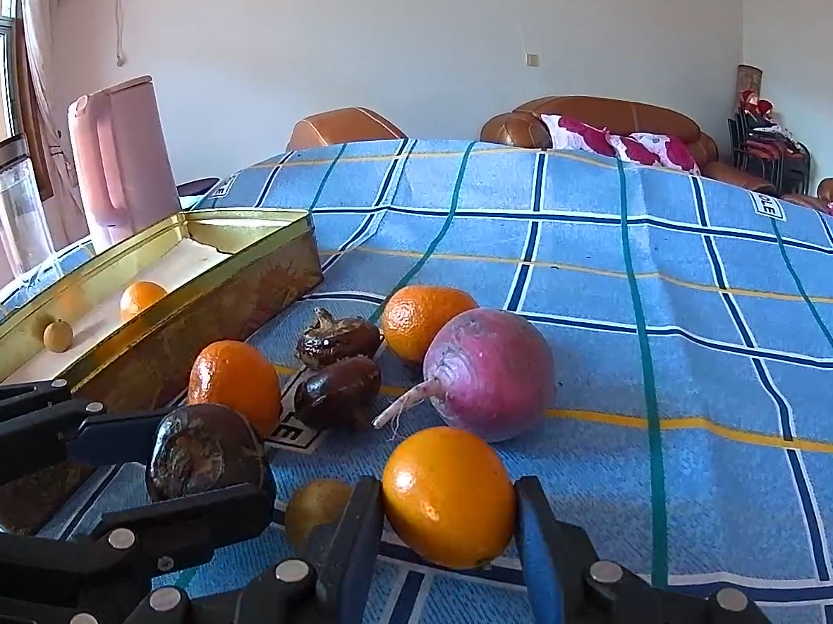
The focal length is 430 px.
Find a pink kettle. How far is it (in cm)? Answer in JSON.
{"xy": [128, 185], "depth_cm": 37.5}
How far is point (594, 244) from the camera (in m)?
0.330
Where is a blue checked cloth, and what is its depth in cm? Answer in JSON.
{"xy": [778, 414], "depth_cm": 17.1}
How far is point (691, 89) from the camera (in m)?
2.661
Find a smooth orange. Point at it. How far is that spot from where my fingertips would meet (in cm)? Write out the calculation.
Where the fingertips would meet: pixel (448, 496), depth ≈ 12.9 cm
Smooth orange: pixel (448, 491), depth ≈ 10.3 cm
Ahead = object depth - fingertip depth = 10.3 - 12.9 = -2.6 cm
Right of the fingertips ≈ 0.0 cm
Down from the fingertips ≈ -0.9 cm
Straight-line distance = sqrt(ahead^2 + right^2 + down^2) = sqrt((-2.6)^2 + 0.0^2 + (-0.9)^2) = 2.8 cm
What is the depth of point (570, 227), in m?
0.346
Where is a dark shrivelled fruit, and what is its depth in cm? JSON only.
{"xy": [206, 446], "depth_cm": 11.8}
